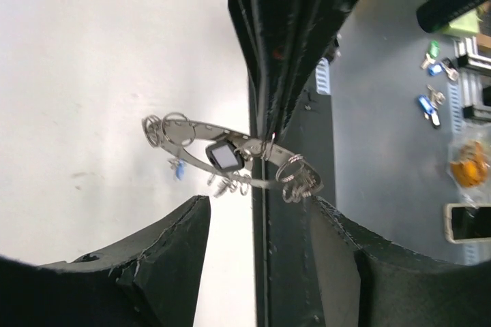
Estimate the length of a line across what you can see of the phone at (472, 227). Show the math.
Real size ≈ 7.7 cm
Edge pixels: (472, 206), (472, 242)
Apparent size = 242 - 206 = 36 px
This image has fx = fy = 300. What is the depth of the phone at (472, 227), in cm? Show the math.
Distance = focal length * real size / apparent size = 300 * 7.7 / 36 = 64.2 cm
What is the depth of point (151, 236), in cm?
9.1
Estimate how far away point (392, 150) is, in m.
0.584
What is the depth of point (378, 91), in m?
0.589
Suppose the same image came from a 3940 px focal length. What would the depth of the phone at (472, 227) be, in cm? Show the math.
Distance = focal length * real size / apparent size = 3940 * 7.7 / 36 = 842.7 cm
